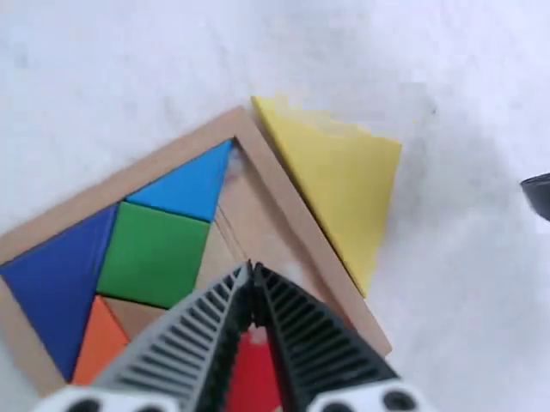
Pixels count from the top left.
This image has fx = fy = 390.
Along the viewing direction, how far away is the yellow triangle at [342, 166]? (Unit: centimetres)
Looks like 15.8 cm.
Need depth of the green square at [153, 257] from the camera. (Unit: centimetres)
Its depth is about 14.4 cm.
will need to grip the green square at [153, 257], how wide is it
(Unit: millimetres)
Approximately 33 mm.
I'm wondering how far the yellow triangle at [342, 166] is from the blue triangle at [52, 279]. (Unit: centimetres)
Around 11.5 cm.
